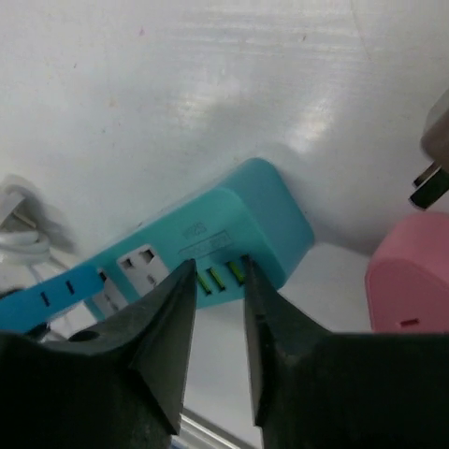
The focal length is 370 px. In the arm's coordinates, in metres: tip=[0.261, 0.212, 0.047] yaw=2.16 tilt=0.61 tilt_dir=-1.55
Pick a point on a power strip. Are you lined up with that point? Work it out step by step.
Power strip: at (248, 214)
Going straight down, the gripper lands at: (225, 261)
Error right in the image: about 0.009 m
Error up in the image: about 0.025 m
Image right, in the arm's axes = (cos(yaw), sin(yaw)) = (cos(2.16), sin(2.16)) = (-0.556, 0.831)
Image up, in the arm's axes = (-sin(yaw), cos(yaw)) = (-0.831, -0.556)
Move = error right * image right + error up * image up = 0.009 * (-0.556, 0.831) + 0.025 * (-0.831, -0.556) = (-0.026, -0.006) m
Goal = tip + move = (0.261, 0.212) + (-0.026, -0.006) = (0.235, 0.206) m
Distance to move = sqrt((-0.026)^2 + (-0.006)^2) = 0.027 m
Lined up (within 0.02 m)? 0.027 >= 0.02, so no
